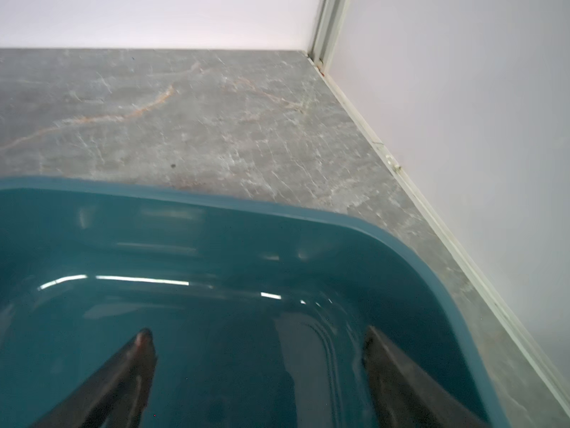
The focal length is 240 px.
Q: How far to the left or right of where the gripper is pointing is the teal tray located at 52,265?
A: 13.0 centimeters left, approximately.
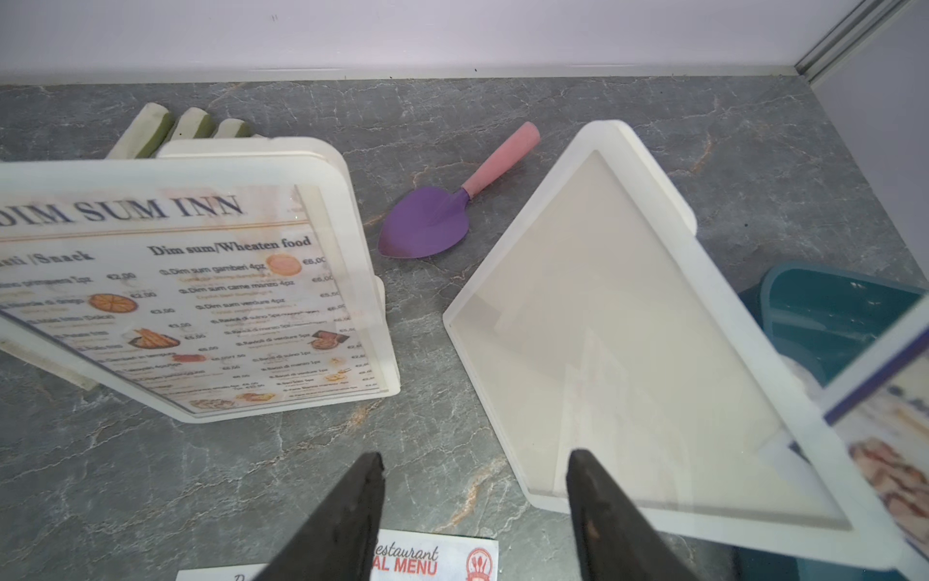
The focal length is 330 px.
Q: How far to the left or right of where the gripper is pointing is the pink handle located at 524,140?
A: 6.2 centimeters right, approximately.
